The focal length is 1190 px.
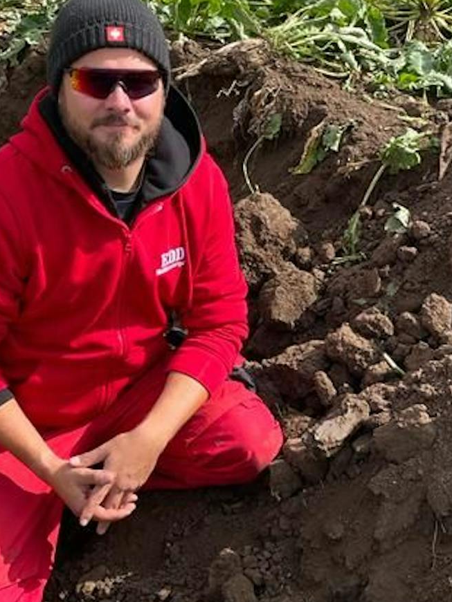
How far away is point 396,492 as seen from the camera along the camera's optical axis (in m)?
2.97

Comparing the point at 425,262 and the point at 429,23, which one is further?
the point at 429,23

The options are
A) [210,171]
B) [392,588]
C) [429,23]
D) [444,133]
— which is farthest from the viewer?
[429,23]

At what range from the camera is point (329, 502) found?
3.17 meters

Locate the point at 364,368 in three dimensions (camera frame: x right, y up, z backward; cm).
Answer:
(41, -20, -348)

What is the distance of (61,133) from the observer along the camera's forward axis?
3.10 metres

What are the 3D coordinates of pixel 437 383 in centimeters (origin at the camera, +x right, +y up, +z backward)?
(56, -22, -314)

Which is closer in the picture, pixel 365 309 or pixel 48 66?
pixel 48 66

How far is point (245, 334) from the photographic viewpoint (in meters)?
3.51

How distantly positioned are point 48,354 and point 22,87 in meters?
2.11

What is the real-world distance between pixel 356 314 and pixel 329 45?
145 cm

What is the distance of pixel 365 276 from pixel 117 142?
1182 mm

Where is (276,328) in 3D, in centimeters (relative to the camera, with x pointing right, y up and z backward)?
(17, -9, -402)

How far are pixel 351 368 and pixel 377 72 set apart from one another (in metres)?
1.59

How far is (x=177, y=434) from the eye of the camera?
343cm

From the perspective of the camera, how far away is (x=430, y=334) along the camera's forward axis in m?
3.47

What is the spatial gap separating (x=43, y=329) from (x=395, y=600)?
1225 millimetres

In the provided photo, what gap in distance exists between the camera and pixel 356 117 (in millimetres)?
4434

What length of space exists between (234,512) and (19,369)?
29.0 inches

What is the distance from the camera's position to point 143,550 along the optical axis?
3451mm

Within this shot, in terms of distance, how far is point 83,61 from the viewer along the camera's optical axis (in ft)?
9.63

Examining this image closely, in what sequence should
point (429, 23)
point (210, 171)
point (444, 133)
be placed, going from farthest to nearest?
point (429, 23), point (444, 133), point (210, 171)
